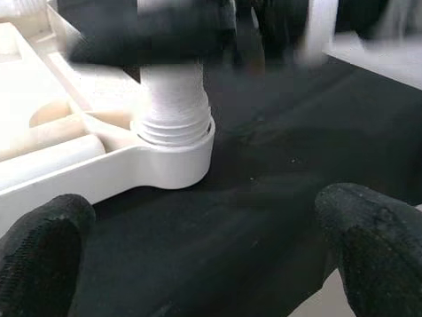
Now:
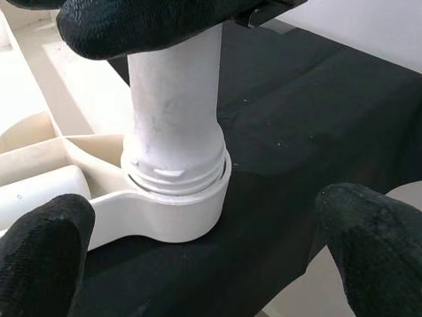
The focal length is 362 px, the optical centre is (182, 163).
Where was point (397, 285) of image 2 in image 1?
on the gripper
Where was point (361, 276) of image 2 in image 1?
on the gripper
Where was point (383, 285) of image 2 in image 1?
on the gripper
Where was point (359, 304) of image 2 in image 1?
on the gripper
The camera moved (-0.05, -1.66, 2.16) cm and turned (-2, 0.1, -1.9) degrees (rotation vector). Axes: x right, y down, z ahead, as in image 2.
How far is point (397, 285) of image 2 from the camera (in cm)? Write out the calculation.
Same point in image 1: it moves with the camera, so can't triangulate
Estimated depth ≈ 6.7 cm
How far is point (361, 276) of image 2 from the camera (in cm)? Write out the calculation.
Same point in image 1: it moves with the camera, so can't triangulate
Estimated depth ≈ 7.7 cm
